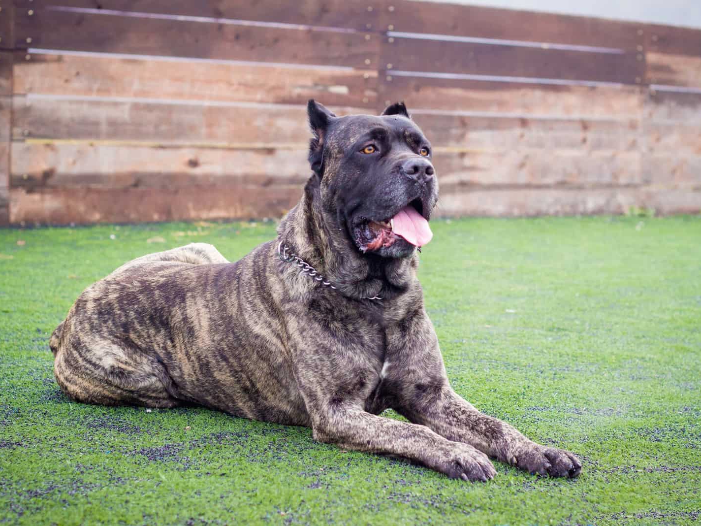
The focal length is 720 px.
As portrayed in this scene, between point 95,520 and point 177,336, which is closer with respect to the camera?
point 95,520

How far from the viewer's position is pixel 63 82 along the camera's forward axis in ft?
25.3

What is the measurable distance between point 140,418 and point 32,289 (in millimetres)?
2633

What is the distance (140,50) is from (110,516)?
6.77m

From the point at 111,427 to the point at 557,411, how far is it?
73.4 inches

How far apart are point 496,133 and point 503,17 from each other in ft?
4.90

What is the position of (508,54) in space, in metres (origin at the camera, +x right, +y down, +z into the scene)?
(2.06, -2.73, 9.34)

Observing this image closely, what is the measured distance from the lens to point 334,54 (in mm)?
8601

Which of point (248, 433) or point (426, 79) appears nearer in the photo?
point (248, 433)

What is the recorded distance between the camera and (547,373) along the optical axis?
12.0ft

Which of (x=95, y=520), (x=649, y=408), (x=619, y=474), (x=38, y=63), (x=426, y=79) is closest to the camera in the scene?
(x=95, y=520)

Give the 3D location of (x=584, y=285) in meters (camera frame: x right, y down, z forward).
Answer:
(1.94, 0.19, 5.90)

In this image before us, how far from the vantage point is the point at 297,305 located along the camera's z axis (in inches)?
113

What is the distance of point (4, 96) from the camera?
7.54 meters

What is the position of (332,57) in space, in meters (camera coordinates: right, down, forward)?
(-0.22, -2.46, 8.60)

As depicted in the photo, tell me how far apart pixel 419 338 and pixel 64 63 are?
631cm

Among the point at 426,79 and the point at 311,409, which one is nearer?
the point at 311,409

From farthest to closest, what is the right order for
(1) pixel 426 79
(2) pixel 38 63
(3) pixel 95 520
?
(1) pixel 426 79 > (2) pixel 38 63 > (3) pixel 95 520

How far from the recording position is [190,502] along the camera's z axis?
2.19 meters

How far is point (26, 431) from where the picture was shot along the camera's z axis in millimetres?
2794

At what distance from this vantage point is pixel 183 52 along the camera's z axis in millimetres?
8043

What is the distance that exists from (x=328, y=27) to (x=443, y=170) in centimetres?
224

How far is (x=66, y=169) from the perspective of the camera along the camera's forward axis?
7759mm
